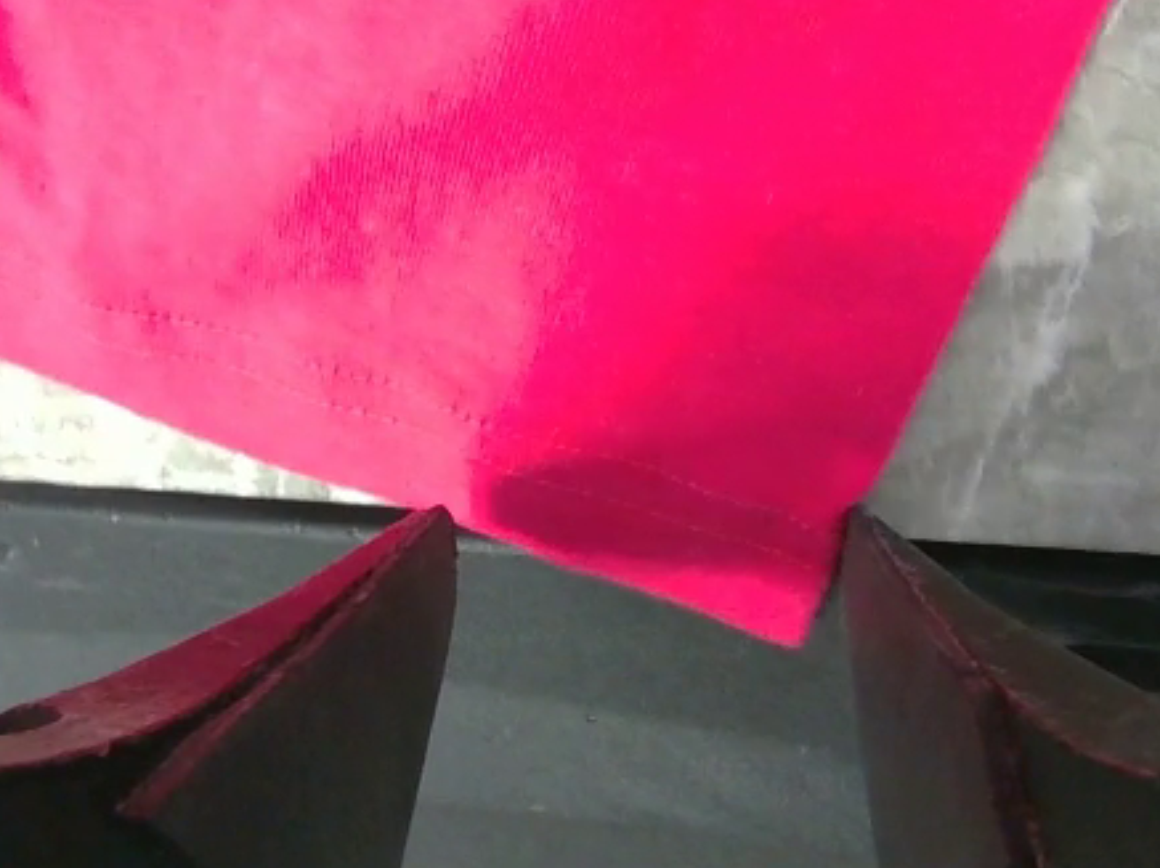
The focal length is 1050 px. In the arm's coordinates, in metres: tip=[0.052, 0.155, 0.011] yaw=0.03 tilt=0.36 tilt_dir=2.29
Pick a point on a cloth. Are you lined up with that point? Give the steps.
Cloth: pixel (521, 152)
Where the gripper would land: (653, 520)
Error right in the image ≈ -0.016 m
Error up in the image ≈ 0.054 m
Image right, in the arm's axes = (cos(yaw), sin(yaw)) = (cos(0.03), sin(0.03)) = (1.000, 0.030)
Image up, in the arm's axes = (-sin(yaw), cos(yaw)) = (-0.030, 1.000)
Move = error right * image right + error up * image up = -0.016 * (1.000, 0.030) + 0.054 * (-0.030, 1.000) = (-0.018, 0.054) m
New position = tip + move = (0.052, 0.155) + (-0.018, 0.054) = (0.034, 0.209) m
Length of the move = sqrt((-0.018)^2 + 0.054^2) = 0.057 m
Lined up (within 0.02 m)? 0.057 >= 0.02, so no
